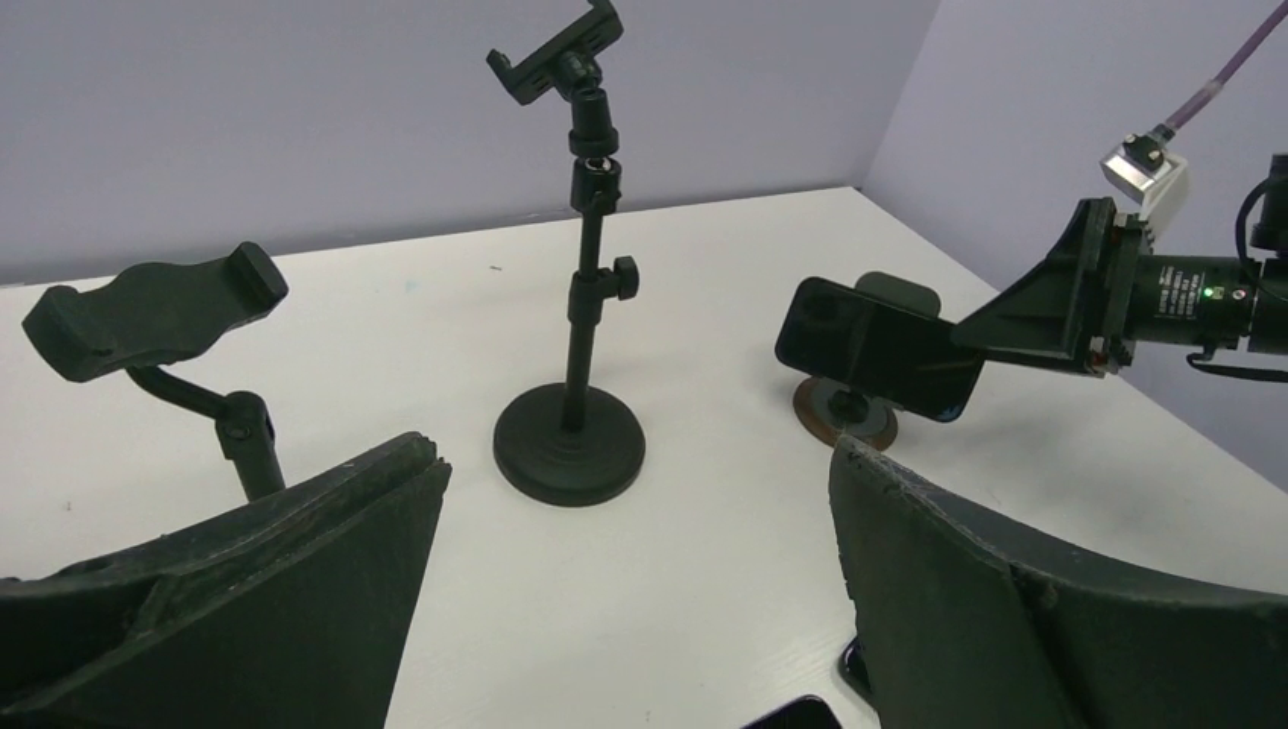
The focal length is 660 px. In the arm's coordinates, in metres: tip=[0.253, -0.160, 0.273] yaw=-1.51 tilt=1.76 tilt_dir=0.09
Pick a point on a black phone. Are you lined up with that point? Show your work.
Black phone: at (860, 342)
Spot straight below the gripper: below the picture
Error right in the picture ~ 0.197 m
Error up in the picture ~ 0.306 m
Picture right, in the arm's axes = (cos(yaw), sin(yaw)) = (cos(-1.51), sin(-1.51)) = (0.061, -0.998)
Picture up, in the arm's axes = (-sin(yaw), cos(yaw)) = (0.998, 0.061)
Move = error right * picture right + error up * picture up = 0.197 * (0.061, -0.998) + 0.306 * (0.998, 0.061) = (0.317, -0.178) m
Target = tip + move = (0.253, -0.160) + (0.317, -0.178) = (0.570, -0.338) m
Distance to move = sqrt(0.317**2 + (-0.178)**2) = 0.364 m
Lined up (within 0.02 m)? 0.364 >= 0.02, so no
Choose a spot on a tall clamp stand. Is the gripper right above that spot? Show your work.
Tall clamp stand: at (570, 433)
Spot straight below the gripper: below the picture
Error right in the picture ~ -0.016 m
Error up in the picture ~ 0.235 m
Picture right, in the arm's axes = (cos(yaw), sin(yaw)) = (cos(-1.51), sin(-1.51)) = (0.061, -0.998)
Picture up, in the arm's axes = (-sin(yaw), cos(yaw)) = (0.998, 0.061)
Move = error right * picture right + error up * picture up = -0.016 * (0.061, -0.998) + 0.235 * (0.998, 0.061) = (0.234, 0.030) m
Target = tip + move = (0.253, -0.160) + (0.234, 0.030) = (0.487, -0.130) m
Distance to move = sqrt(0.234**2 + 0.030**2) = 0.236 m
Lined up (within 0.02 m)? 0.236 >= 0.02, so no
